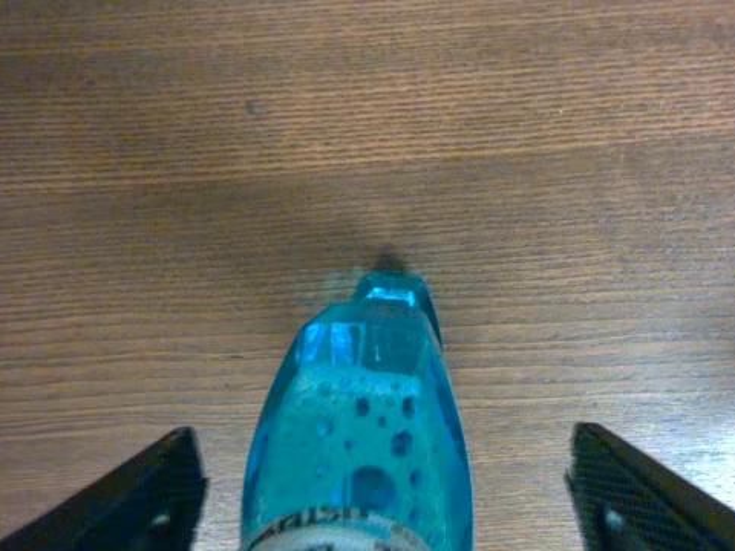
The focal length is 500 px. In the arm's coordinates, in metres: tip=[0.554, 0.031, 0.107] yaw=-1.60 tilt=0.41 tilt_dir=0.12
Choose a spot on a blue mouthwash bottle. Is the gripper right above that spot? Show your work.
Blue mouthwash bottle: at (357, 484)
Where the gripper would land: (387, 451)
Offset right in the image ≈ -0.002 m
Offset up in the image ≈ 0.007 m (as if seen from straight overhead; perspective puts the point's pixel below the landing spot)
Image right, in the arm's axes = (cos(yaw), sin(yaw)) = (cos(-1.60), sin(-1.60)) = (-0.029, -1.000)
Image up, in the arm's axes = (-sin(yaw), cos(yaw)) = (1.000, -0.029)
Move = offset right × image right + offset up × image up = -0.002 × (-0.029, -1.000) + 0.007 × (1.000, -0.029) = (0.007, 0.002) m
Goal = tip + move = (0.554, 0.031) + (0.007, 0.002) = (0.561, 0.033) m
Length of the move = √(0.007² + 0.002²) = 0.007 m
Lined up (within 0.02 m)? 0.007 < 0.02, so yes
